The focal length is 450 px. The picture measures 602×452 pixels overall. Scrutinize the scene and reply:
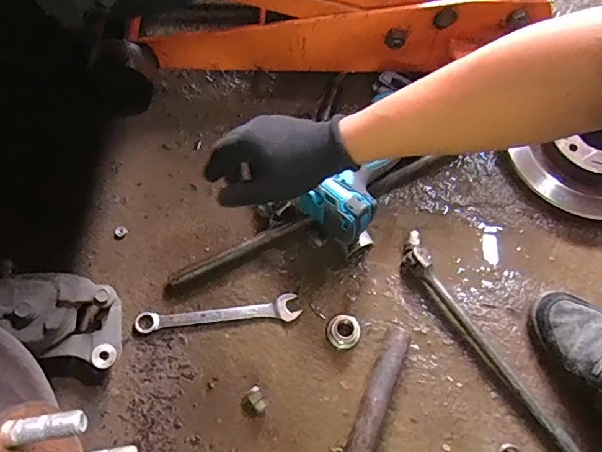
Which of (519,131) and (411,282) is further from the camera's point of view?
(411,282)

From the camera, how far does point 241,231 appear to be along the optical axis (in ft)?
2.051

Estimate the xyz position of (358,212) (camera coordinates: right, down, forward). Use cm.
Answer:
(6.6, -1.5, 52.1)

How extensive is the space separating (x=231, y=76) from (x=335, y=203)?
0.314m

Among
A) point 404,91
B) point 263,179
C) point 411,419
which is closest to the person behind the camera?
point 404,91

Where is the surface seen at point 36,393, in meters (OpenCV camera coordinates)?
(-0.182, 0.115, 0.313)

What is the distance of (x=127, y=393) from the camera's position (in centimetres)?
54.1

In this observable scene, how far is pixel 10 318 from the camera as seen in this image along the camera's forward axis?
0.438 metres

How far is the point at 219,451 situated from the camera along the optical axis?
51.7 cm

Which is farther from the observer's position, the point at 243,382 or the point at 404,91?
the point at 243,382

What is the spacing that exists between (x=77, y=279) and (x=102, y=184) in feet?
0.667

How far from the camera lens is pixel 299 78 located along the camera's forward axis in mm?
695

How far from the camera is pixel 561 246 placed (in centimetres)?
61.5

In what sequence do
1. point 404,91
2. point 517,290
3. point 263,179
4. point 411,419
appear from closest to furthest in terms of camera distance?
point 404,91, point 263,179, point 411,419, point 517,290

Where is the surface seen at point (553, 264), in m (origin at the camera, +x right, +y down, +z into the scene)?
(0.343, 0.052, 0.608)

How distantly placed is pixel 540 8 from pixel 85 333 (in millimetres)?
681

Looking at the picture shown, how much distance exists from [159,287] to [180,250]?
55 millimetres

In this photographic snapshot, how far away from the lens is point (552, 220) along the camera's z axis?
623 mm

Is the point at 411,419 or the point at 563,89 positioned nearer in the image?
the point at 563,89

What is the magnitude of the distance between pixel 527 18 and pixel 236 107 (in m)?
0.419

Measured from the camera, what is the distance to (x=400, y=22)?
0.596 metres

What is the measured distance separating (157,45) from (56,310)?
15.49 inches

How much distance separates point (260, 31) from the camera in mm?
625
